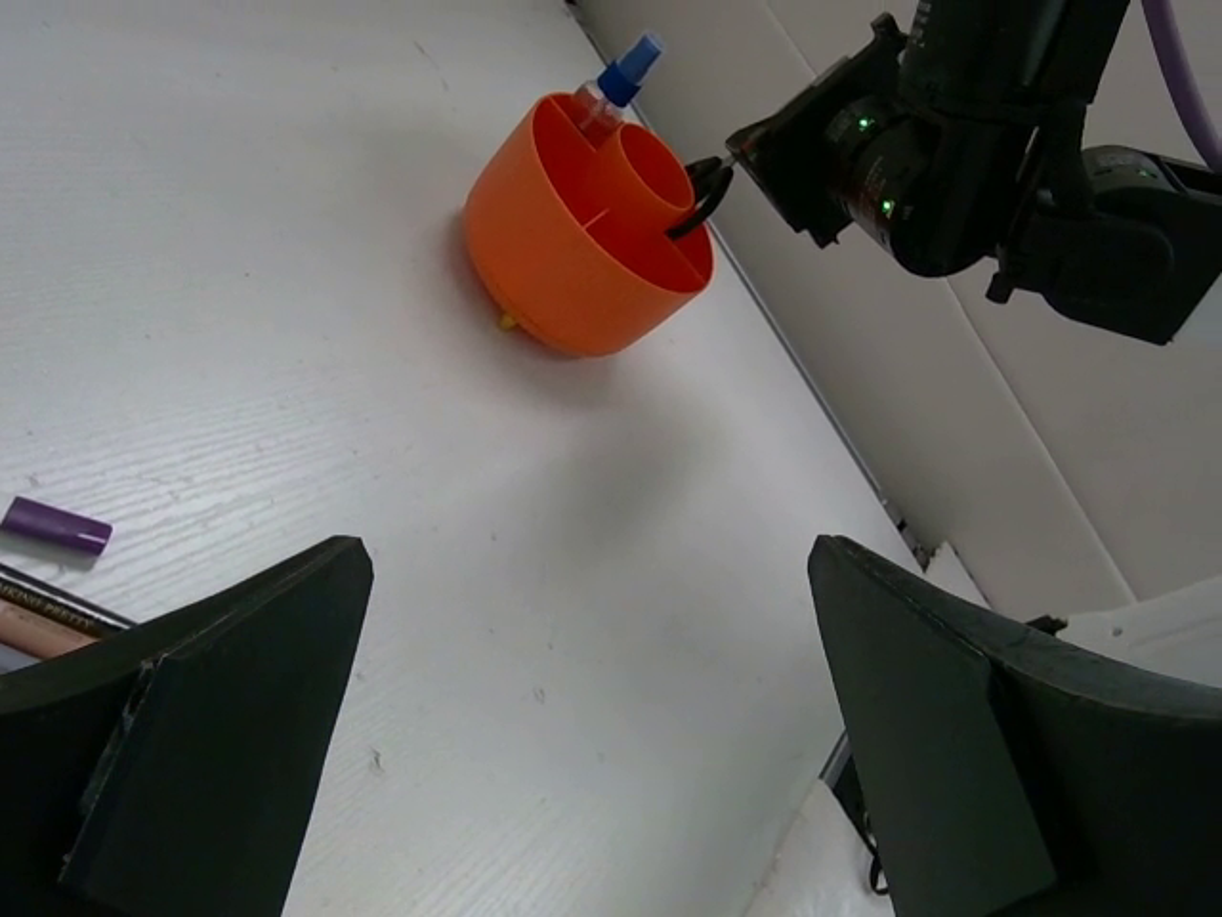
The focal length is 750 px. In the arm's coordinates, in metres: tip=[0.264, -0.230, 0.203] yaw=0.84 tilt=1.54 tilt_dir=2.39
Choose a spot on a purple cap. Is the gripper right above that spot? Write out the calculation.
Purple cap: pixel (35, 520)
Where the gripper would land: (257, 761)
Offset right in the picture ≈ -0.095 m
Offset up in the picture ≈ 0.060 m
Picture right, in the arm's axes = (cos(yaw), sin(yaw)) = (cos(0.84), sin(0.84)) = (0.667, 0.745)
Picture up, in the arm's axes = (-sin(yaw), cos(yaw)) = (-0.745, 0.667)
Move = offset right × picture right + offset up × picture up = -0.095 × (0.667, 0.745) + 0.060 × (-0.745, 0.667) = (-0.108, -0.031) m
Target = tip + move = (0.264, -0.230) + (-0.108, -0.031) = (0.156, -0.261) m
Distance to move = √((-0.108)² + (-0.031)²) = 0.112 m
Lined up (within 0.02 m)? 0.112 ≥ 0.02, so no
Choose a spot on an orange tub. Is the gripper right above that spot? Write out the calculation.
Orange tub: pixel (566, 218)
Where the gripper would land: (257, 761)
Offset right in the picture ≈ 0.062 m
Offset up in the picture ≈ 0.288 m
Picture right, in the arm's axes = (cos(yaw), sin(yaw)) = (cos(0.84), sin(0.84)) = (0.667, 0.745)
Picture up, in the arm's axes = (-sin(yaw), cos(yaw)) = (-0.745, 0.667)
Move = offset right × picture right + offset up × picture up = 0.062 × (0.667, 0.745) + 0.288 × (-0.745, 0.667) = (-0.173, 0.238) m
Target = tip + move = (0.264, -0.230) + (-0.173, 0.238) = (0.091, 0.008) m
Distance to move = √((-0.173)² + 0.238²) = 0.294 m
Lined up (within 0.02 m)? 0.294 ≥ 0.02, so no
